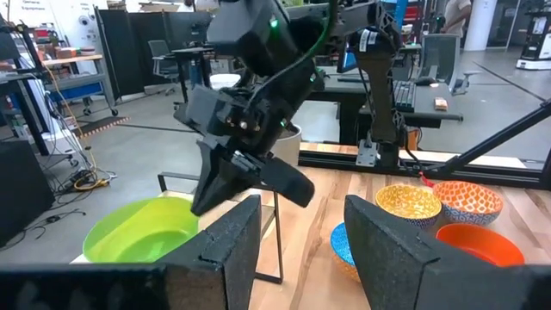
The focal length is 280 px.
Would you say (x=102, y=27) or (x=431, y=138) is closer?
(x=431, y=138)

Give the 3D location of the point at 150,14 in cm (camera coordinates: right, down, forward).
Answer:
(-211.8, -237.9, 457.6)

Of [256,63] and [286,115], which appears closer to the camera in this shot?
[256,63]

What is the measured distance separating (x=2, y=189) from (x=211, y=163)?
90.64 inches

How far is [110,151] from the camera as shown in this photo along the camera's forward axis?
315.6cm

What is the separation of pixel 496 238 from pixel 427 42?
3706 mm

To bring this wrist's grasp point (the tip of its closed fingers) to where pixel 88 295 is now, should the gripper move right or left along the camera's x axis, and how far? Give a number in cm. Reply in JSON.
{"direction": "left", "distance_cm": 3.5}

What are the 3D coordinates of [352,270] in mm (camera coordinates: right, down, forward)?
(113, 171, 421)

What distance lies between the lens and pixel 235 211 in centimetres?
8.9

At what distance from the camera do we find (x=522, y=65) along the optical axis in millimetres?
4911

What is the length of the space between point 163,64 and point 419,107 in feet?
15.387

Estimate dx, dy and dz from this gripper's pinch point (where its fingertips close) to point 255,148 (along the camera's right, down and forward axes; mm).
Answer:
(-34, -29, 182)

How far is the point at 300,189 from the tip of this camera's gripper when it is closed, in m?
0.154

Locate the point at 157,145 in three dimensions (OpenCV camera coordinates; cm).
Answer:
(-140.3, -13.9, 324.8)

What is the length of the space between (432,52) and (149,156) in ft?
11.733

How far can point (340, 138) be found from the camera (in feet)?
3.994

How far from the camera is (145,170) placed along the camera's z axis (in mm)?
2694

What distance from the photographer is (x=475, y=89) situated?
453.7 cm

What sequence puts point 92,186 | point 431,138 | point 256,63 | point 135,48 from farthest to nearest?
1. point 135,48
2. point 431,138
3. point 92,186
4. point 256,63

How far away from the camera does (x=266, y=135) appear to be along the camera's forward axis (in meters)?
0.293

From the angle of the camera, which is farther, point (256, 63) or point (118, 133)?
point (118, 133)

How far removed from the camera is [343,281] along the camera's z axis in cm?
45.8

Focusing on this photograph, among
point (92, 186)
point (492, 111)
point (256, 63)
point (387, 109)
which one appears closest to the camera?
point (256, 63)

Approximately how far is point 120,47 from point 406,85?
177.32 inches

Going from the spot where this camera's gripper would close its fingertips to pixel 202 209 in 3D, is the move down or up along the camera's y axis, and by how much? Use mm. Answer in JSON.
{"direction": "down", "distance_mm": 37}

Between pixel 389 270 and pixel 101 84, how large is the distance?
4800 mm

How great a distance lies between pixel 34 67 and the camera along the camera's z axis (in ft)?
9.298
